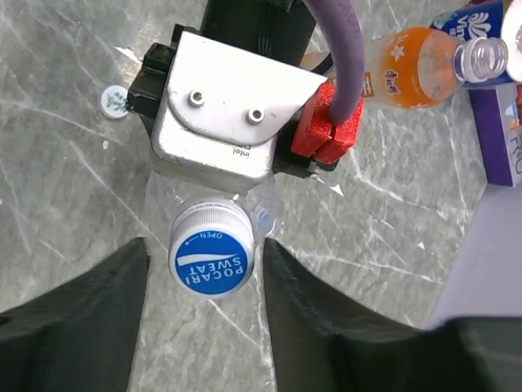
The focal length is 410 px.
### How far is the white cap at 211,249 from where the picture was taken? No need to be exact.
About 14 centimetres.

### How far is the orange bottle at 416,65 from where the picture was taken? No need to be exact.
About 31 centimetres.

### Looking at the gripper, is the orange bottle at 416,65 off to its left or its right?
Right.

